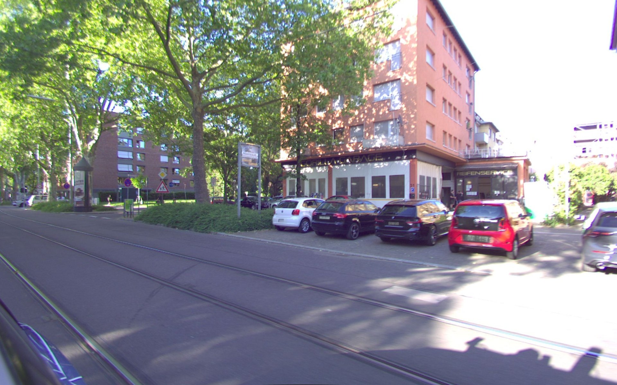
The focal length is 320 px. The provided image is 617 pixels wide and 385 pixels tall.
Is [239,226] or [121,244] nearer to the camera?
[121,244]

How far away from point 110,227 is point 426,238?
14.6 meters

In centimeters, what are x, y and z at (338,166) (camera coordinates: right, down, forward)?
(291, -205, 2677)

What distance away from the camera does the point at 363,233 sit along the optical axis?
13.0 metres

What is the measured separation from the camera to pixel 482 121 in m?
46.4

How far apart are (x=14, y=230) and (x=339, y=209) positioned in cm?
1406

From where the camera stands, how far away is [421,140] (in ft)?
75.2

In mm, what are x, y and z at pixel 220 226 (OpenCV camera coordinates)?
(-3644, 1497, 14040)

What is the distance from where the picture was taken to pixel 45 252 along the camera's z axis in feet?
27.7

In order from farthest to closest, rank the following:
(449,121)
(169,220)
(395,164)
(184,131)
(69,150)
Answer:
1. (69,150)
2. (184,131)
3. (449,121)
4. (395,164)
5. (169,220)

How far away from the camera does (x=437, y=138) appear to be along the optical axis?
2593cm

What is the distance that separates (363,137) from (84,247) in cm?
2024

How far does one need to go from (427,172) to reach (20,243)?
78.0ft

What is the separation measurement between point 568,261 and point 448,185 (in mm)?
25484

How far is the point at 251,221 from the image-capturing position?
1430cm

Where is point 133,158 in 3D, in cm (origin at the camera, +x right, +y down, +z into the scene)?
(-4111, -769, 7739)

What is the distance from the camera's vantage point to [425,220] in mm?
9750

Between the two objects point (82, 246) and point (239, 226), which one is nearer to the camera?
point (82, 246)

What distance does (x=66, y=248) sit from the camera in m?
9.04

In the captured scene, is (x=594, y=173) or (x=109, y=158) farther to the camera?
(x=109, y=158)

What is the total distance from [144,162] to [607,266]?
3408 inches

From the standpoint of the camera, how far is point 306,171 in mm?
29048

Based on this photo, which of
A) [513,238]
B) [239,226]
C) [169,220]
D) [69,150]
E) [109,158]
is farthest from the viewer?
[109,158]
